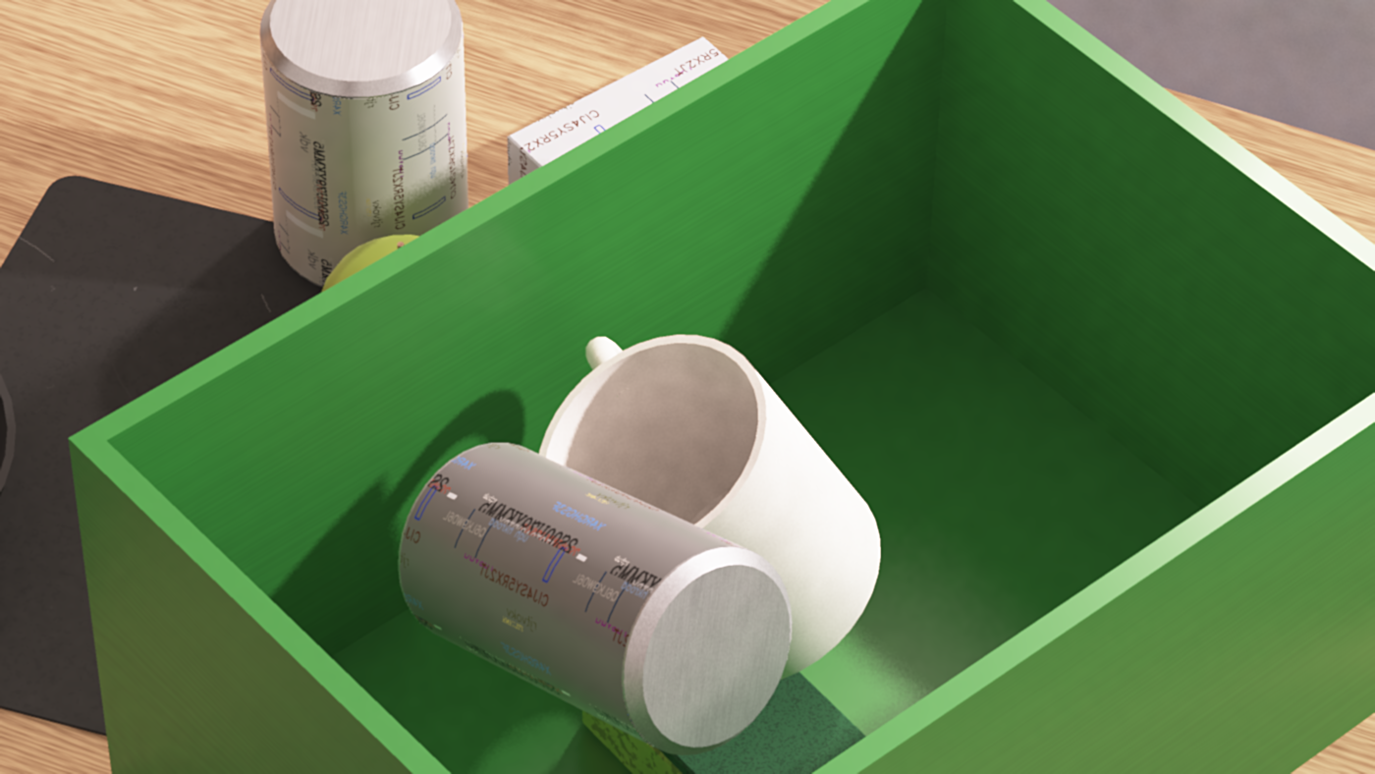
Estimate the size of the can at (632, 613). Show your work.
Actual span ≈ 13.3 cm
Opposite edges: (413, 504), (776, 685)
Span in the image = √((776 - 413)² + (685 - 504)²) = 406 px
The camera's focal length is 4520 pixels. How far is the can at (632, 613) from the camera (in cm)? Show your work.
Distance from the camera = focal length × actual span / span in the image = 4520 × 13.3 / 406 = 148.1 cm
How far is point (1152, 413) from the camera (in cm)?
163.0
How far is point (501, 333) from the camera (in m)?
1.54
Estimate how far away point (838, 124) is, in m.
1.60
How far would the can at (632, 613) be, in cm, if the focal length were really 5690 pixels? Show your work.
Distance from the camera = focal length × actual span / span in the image = 5690 × 13.3 / 406 = 186.4 cm
